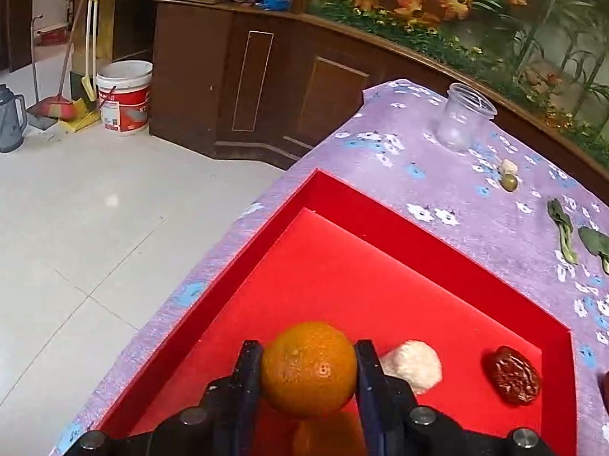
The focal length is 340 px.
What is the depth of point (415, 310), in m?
0.214
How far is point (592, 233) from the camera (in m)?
0.415
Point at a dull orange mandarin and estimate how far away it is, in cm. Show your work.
Location: (308, 367)
Edges: (260, 370), (356, 370)
Apparent span = 356 − 260 = 96 px
True span ≈ 3.1 cm
Distance from the camera = focal length × true span ÷ apparent span = 340 × 3.1 ÷ 96 = 11.0 cm
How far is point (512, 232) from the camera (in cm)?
34.1
